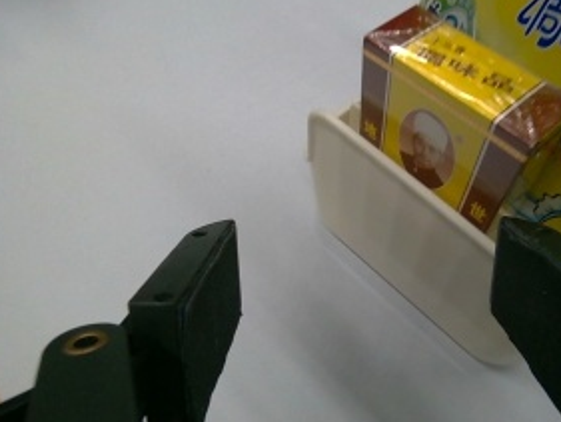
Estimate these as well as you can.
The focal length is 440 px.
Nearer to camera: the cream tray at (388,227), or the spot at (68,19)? cream tray at (388,227)
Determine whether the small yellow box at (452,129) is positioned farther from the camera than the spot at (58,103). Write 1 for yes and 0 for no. 0
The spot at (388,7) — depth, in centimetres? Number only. 36.1
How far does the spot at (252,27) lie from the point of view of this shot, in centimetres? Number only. 35.1
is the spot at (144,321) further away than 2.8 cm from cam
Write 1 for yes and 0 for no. 1
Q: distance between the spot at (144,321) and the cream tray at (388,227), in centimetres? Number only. 11.6
